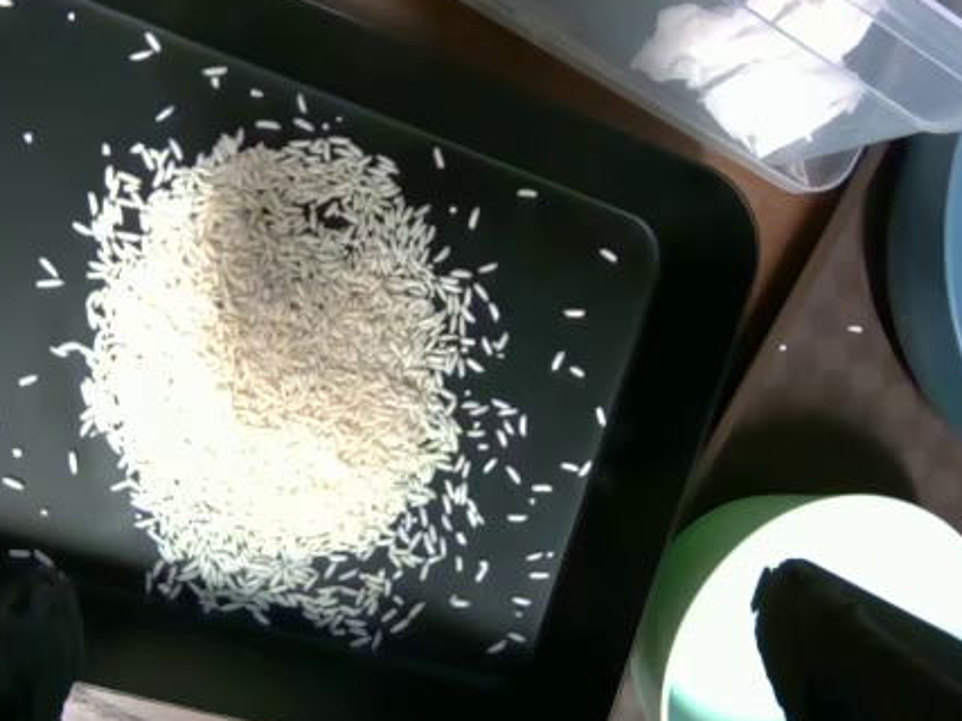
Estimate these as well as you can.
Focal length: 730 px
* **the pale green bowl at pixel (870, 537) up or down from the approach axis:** Down.
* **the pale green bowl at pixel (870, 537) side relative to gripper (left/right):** Right.
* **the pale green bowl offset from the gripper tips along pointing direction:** 4.6 inches.
